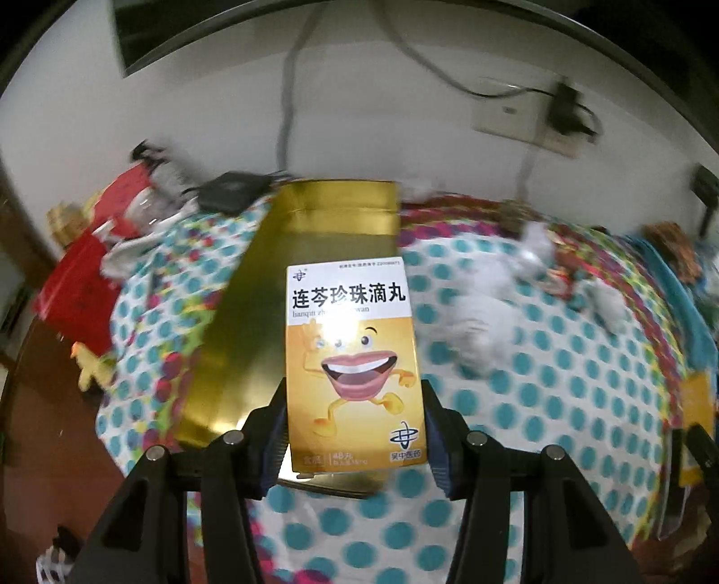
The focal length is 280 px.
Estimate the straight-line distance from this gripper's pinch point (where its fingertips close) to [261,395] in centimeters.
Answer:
13.6

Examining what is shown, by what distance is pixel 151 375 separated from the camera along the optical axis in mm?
244

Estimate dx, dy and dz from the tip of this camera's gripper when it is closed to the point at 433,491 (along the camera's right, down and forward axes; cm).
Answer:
(6.2, 10.8, 4.7)

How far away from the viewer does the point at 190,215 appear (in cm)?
39.4

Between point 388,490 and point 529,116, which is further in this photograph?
point 529,116

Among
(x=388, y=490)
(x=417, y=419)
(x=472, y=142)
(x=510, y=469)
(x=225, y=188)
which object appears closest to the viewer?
(x=510, y=469)

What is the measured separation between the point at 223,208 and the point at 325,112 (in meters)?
0.219

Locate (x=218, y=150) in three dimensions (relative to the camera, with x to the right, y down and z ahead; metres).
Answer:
(-0.256, -0.300, 0.408)

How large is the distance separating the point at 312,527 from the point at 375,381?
0.530 ft

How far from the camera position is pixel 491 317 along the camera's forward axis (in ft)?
0.687

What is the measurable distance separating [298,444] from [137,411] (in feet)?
0.842

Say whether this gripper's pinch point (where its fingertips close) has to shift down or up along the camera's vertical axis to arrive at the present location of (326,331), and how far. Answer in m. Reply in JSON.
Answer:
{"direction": "up", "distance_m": 0.026}

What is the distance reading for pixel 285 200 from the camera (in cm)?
34.3

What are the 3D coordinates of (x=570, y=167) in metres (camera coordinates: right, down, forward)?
(0.344, -0.228, 0.294)

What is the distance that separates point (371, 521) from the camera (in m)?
0.167

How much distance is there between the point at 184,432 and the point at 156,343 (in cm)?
15.7

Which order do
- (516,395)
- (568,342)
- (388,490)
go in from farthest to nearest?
(568,342)
(516,395)
(388,490)

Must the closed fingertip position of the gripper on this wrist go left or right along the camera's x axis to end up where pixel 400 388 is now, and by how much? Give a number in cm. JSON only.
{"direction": "right", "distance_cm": 1.8}

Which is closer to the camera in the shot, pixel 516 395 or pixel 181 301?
pixel 516 395

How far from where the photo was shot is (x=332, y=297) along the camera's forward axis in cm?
11.3

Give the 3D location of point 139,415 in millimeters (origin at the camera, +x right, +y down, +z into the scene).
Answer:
(-234, 114, 215)

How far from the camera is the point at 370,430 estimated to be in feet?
0.315

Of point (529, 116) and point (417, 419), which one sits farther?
point (529, 116)

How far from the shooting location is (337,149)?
15.24 inches

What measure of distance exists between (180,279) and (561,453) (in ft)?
1.357

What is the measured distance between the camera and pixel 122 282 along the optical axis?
339mm

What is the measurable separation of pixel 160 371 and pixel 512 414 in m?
0.362
